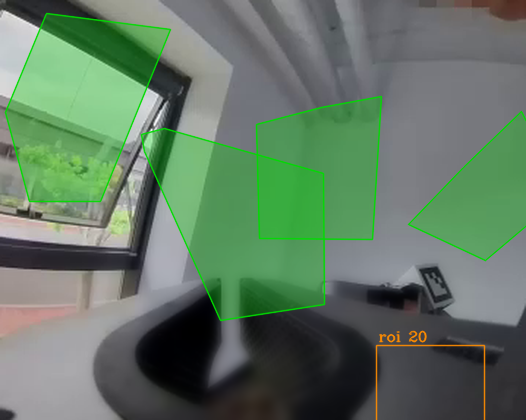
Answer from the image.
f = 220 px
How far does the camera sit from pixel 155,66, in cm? 73.9 centimeters.
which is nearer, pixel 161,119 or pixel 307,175 Pixel 161,119.
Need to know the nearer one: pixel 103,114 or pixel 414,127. Pixel 103,114.
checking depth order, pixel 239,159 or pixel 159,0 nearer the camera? Pixel 159,0.
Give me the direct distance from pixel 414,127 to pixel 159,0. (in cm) 159.6 centimeters.
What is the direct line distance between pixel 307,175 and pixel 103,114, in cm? 136.7 centimeters.
